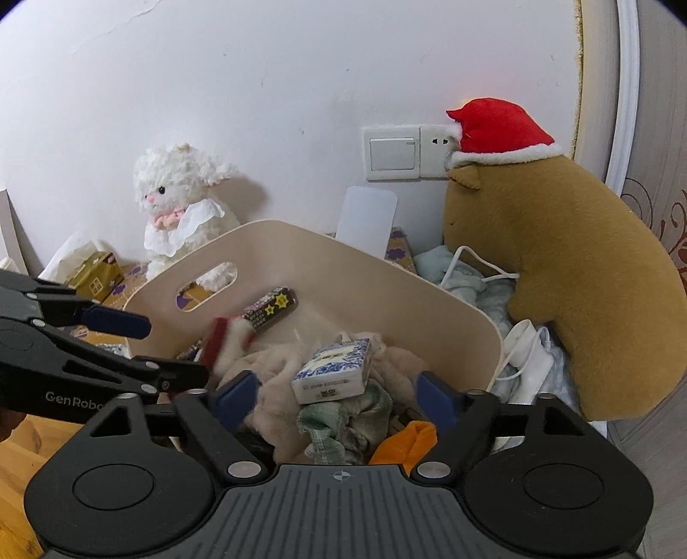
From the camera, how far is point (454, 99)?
0.39m

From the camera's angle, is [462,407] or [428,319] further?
[428,319]

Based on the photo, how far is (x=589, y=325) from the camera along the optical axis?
271 mm

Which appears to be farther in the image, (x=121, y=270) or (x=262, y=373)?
(x=121, y=270)

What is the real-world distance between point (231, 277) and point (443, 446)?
16.50 inches

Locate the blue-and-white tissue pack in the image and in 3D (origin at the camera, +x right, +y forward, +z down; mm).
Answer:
[332, 369], at (-5, 198, 42)

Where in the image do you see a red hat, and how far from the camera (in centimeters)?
(501, 129), 31.9 centimeters

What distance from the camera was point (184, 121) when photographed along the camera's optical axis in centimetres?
39.3

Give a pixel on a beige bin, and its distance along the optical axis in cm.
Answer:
(300,232), 32.3 cm

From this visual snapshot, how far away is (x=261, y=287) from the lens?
390 millimetres

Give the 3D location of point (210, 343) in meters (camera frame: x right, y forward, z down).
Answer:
(-0.126, 0.289, 0.040)

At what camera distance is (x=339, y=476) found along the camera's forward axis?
0.06m

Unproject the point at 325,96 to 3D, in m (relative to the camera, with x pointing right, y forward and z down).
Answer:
(-0.023, 0.392, -0.295)

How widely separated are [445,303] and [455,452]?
179 mm

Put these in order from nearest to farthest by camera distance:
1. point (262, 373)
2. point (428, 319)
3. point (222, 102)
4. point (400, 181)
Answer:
1. point (262, 373)
2. point (428, 319)
3. point (222, 102)
4. point (400, 181)

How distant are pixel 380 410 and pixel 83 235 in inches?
24.27

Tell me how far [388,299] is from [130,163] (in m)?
0.49

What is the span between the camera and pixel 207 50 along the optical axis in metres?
0.32

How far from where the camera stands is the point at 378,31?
32.4 centimetres

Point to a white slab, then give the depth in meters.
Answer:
(365, 224), 0.359 meters

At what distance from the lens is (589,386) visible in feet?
0.94
